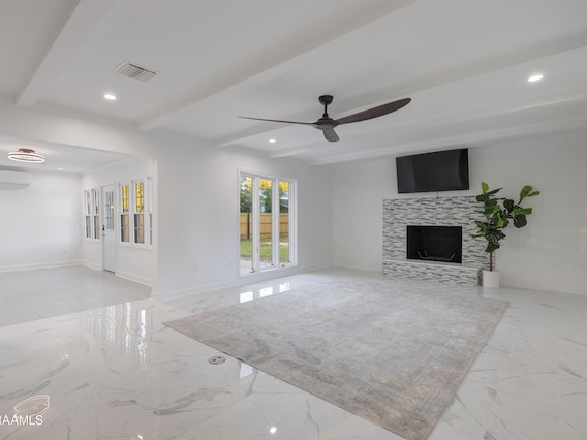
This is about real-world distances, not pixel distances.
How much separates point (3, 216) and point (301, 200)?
7.45 meters

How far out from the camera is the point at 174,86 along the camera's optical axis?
3349mm

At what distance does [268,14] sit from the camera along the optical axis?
7.17ft

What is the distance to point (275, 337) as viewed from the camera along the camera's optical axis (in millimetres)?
3446

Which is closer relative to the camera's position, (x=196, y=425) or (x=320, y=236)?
(x=196, y=425)

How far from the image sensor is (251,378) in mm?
2591

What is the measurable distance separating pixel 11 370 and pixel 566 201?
787 cm

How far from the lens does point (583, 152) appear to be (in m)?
5.33

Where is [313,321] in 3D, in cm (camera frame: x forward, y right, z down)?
(397, 25, 130)

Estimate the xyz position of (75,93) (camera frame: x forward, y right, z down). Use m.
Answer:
(3.48, -2.50, -1.46)

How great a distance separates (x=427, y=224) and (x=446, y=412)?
17.3 ft

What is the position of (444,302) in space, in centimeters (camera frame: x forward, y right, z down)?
(491, 235, 128)

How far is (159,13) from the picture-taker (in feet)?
7.04

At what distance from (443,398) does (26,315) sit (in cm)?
509

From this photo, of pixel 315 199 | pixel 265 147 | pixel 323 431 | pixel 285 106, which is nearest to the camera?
pixel 323 431

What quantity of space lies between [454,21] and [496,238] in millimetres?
4606

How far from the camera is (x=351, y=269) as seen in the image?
8.06 meters

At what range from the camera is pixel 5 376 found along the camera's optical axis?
255 centimetres

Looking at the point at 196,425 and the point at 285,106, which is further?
the point at 285,106

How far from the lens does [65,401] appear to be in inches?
87.1

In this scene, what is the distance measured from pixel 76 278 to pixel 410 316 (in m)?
6.82

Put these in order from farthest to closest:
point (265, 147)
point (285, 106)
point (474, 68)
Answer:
point (265, 147) > point (285, 106) > point (474, 68)
